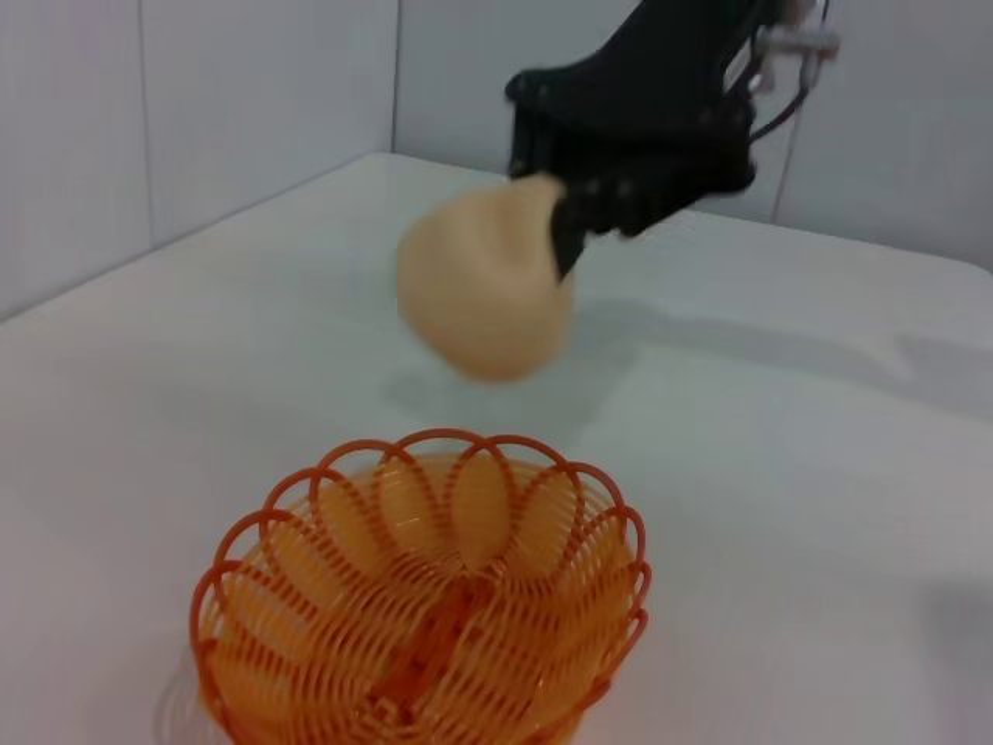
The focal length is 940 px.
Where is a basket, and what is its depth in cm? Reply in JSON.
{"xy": [450, 596], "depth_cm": 36.9}
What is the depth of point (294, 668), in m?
0.33
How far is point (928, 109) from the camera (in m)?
0.82
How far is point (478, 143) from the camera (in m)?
0.94
